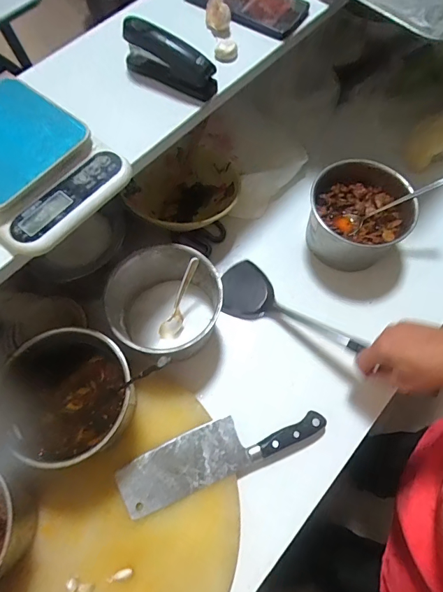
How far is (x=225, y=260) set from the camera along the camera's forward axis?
0.661 m

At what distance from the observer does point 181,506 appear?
502mm

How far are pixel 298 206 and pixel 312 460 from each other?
40.5 centimetres

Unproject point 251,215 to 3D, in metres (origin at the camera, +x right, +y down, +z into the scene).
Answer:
(0.053, -0.139, 0.687)

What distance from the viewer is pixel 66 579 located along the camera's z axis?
1.531 ft

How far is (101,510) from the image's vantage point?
0.505 m

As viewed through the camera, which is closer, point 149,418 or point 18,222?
point 18,222

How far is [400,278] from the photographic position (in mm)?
653

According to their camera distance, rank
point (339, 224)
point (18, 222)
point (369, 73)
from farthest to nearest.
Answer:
point (369, 73) → point (339, 224) → point (18, 222)

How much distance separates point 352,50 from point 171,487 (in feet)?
2.746

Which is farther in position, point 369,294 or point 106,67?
point 369,294

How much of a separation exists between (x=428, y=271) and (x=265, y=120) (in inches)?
15.80

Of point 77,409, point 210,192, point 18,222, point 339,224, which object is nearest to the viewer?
point 18,222

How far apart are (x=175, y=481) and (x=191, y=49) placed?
514mm

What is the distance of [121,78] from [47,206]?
218mm

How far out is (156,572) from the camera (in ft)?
1.539

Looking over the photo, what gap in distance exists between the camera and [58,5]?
1608 millimetres

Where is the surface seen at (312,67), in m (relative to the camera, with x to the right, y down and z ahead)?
(0.170, -0.426, 0.738)

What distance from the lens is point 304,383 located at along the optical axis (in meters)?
0.604

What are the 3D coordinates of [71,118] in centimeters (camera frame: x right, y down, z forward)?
(-15.4, -18.2, 40.7)

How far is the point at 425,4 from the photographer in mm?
533

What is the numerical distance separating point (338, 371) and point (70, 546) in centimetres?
41.9

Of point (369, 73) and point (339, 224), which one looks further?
point (369, 73)
